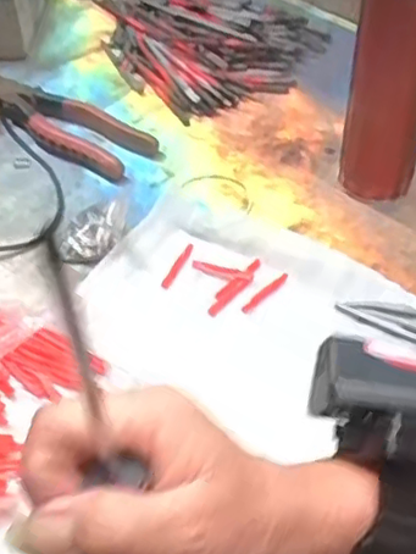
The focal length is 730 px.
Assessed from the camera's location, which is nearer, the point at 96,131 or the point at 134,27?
the point at 96,131

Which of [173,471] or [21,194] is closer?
[173,471]

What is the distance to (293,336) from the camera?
479 millimetres

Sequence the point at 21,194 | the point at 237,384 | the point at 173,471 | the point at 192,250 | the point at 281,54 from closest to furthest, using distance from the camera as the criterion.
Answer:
the point at 173,471 < the point at 237,384 < the point at 192,250 < the point at 21,194 < the point at 281,54

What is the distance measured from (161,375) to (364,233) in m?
0.198

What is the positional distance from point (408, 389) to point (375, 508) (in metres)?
0.048

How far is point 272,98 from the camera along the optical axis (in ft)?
2.252

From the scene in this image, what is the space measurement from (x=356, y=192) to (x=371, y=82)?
0.082 metres

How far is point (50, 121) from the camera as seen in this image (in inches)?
26.04

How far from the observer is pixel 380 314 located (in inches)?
19.04

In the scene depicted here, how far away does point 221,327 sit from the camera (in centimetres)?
49.1

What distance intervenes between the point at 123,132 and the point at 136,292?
0.616 ft

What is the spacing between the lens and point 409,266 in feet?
1.724

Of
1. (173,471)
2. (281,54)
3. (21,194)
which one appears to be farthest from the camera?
(281,54)

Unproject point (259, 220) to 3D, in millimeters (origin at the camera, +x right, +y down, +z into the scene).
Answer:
(38, -42, 553)

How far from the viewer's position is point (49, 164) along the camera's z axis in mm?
619

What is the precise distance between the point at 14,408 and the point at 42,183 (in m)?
0.222

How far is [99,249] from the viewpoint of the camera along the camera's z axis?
1.738 ft

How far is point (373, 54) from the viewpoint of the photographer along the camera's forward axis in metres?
0.513

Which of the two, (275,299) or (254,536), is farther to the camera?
(275,299)

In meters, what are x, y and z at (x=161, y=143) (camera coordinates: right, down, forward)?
(-0.038, -0.111, 0.631)

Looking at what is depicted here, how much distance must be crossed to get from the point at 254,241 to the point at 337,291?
0.076 metres

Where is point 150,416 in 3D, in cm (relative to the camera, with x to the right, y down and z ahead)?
(-1.8, 4.5, 23.4)
